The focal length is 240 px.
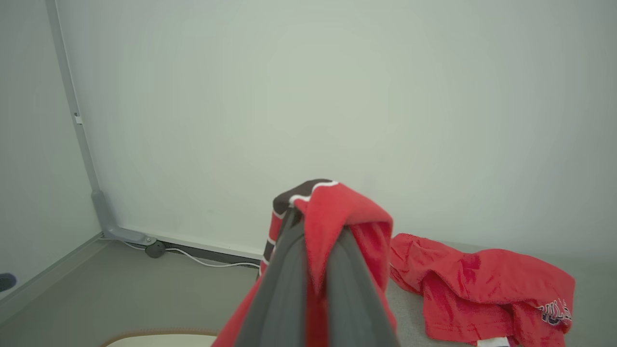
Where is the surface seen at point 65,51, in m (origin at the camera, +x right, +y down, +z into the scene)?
(-0.642, -0.319, 0.591)

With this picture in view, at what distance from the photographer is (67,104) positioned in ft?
2.021

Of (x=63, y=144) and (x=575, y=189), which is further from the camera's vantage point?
(x=63, y=144)

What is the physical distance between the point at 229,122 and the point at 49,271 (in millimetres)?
646

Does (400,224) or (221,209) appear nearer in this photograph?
(400,224)

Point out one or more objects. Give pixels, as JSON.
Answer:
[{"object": "cloth", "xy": [346, 212]}]

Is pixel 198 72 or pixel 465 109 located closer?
pixel 465 109

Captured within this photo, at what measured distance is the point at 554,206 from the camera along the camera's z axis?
0.536 metres

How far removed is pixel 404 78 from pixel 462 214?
0.363 metres

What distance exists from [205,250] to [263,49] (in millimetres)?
624

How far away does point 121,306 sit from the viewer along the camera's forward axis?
600 millimetres

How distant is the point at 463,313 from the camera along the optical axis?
0.264 meters

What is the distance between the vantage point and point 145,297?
0.632 meters

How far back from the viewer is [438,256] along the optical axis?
294 millimetres

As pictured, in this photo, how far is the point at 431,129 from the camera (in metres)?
0.526

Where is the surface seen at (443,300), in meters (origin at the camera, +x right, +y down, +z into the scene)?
(0.158, 0.150, 0.276)

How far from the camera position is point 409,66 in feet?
1.595

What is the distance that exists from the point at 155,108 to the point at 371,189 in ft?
1.978
